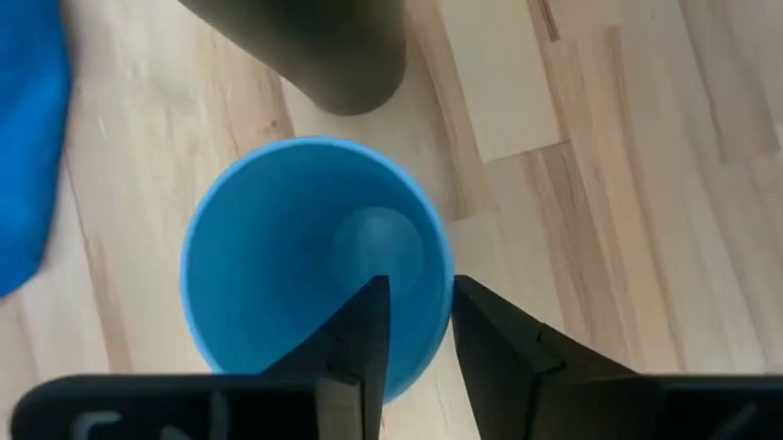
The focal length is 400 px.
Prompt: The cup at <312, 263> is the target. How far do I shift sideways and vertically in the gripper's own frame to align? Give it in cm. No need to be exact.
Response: The gripper should go 5 cm to the left and 3 cm down.

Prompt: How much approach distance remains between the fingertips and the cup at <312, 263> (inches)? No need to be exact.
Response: 3 in or so.

